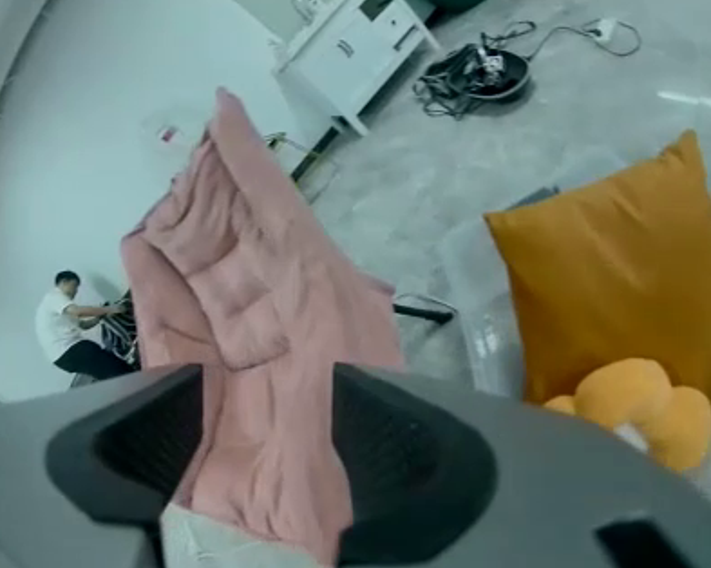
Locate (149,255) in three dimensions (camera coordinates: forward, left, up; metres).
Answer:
(0.626, 0.578, 0.061)

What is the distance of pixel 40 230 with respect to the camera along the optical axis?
1.418 meters

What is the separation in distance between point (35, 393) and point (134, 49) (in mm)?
3510

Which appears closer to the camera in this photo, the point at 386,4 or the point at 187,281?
the point at 187,281

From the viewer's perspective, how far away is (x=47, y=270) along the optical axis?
64.56 inches

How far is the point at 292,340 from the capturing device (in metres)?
0.364

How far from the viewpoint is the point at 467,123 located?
1.214m

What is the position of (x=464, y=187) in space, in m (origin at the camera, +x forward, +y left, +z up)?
(1.094, -0.457, 0.372)

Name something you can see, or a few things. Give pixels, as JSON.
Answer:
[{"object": "orange pillow", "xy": [619, 265]}, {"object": "plush pillow", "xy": [635, 406]}]

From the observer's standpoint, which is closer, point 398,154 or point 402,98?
point 398,154

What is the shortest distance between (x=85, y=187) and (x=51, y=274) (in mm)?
1150

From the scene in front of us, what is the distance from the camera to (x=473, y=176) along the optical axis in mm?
1083

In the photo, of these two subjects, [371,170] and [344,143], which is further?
[344,143]

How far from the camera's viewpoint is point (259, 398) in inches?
24.06

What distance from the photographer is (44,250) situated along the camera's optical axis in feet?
5.012

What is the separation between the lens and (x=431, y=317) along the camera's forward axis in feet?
3.039

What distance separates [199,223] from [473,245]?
26.27 inches

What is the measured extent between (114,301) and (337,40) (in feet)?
10.462
